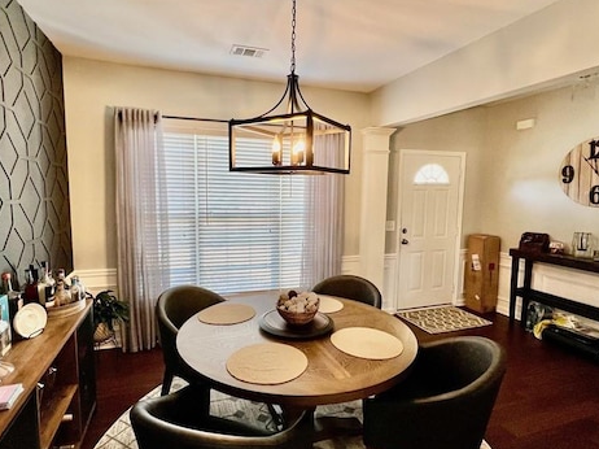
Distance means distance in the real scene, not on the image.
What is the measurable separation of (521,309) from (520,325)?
0.18m

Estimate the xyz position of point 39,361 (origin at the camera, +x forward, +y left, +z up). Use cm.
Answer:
(145, 115, -60)

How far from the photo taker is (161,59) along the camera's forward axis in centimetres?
296

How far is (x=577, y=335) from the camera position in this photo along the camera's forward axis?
11.3 feet

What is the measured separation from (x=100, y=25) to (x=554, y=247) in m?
4.77

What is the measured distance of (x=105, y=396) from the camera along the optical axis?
248 cm

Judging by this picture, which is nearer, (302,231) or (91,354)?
(91,354)

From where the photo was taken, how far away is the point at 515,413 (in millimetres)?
2481

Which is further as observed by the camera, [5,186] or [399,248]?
[399,248]

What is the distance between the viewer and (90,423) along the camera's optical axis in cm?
217

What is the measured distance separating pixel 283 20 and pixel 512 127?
3.51 metres

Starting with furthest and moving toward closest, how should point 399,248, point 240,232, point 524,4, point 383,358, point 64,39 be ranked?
point 399,248 → point 240,232 → point 64,39 → point 524,4 → point 383,358

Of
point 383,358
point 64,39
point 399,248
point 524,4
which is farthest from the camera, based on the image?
point 399,248

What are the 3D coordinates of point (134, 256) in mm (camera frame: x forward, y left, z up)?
(3146, 1573, -300)

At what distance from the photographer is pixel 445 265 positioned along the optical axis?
475 centimetres

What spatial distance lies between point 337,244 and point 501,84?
2156 millimetres

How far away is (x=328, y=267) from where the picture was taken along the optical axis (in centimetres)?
396

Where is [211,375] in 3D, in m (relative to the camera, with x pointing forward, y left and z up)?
(1.42, 0.37, -0.64)

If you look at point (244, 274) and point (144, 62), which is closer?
point (144, 62)

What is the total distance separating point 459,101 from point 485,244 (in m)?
2.35

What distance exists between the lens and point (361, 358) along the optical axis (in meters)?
1.62

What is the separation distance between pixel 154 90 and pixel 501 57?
9.55 feet

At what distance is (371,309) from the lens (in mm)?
2320
